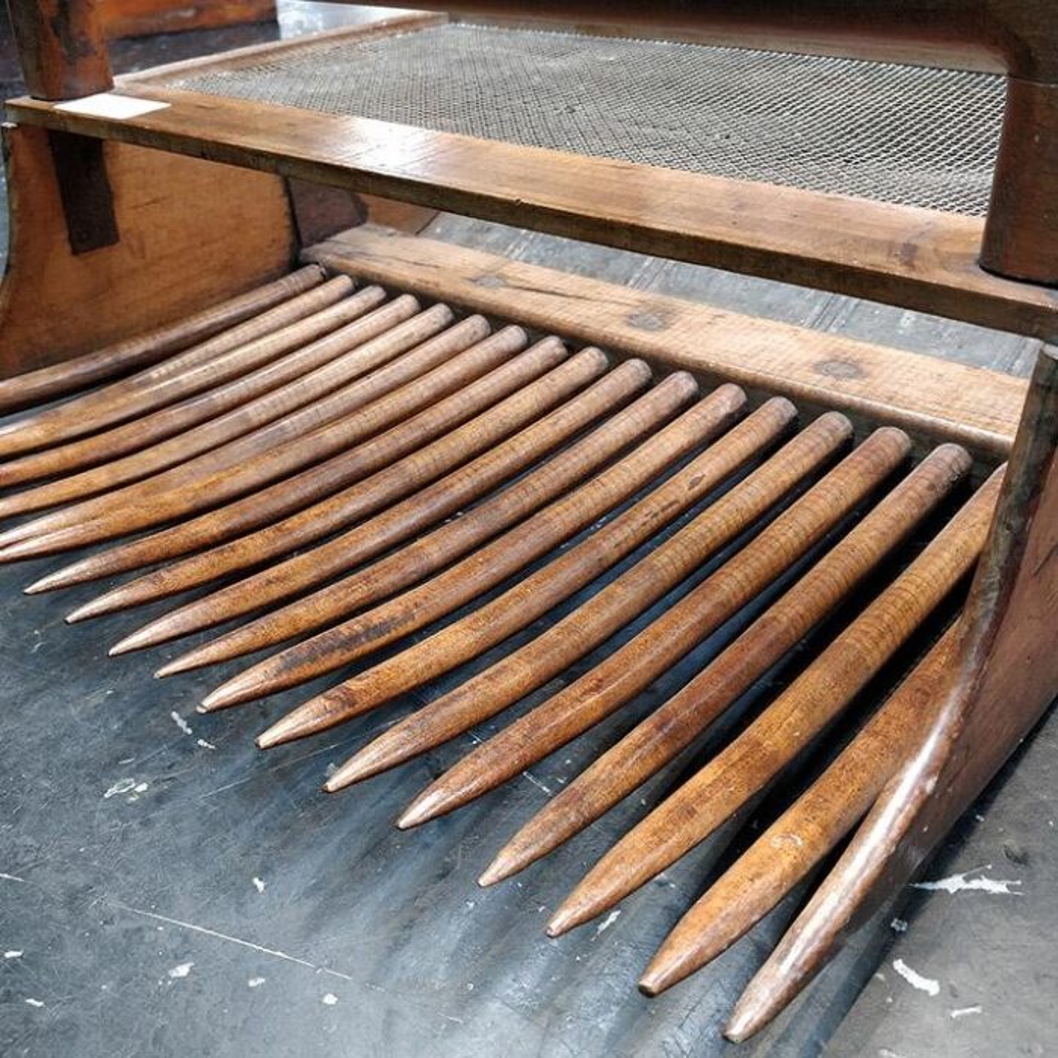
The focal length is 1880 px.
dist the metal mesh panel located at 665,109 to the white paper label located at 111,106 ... 24.7 cm
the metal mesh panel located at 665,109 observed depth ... 85.4 cm
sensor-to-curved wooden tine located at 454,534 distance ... 74.3 cm
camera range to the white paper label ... 82.4 cm
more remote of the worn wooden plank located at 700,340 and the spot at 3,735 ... the worn wooden plank located at 700,340
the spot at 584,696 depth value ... 65.9 cm
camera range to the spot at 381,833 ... 65.2 cm
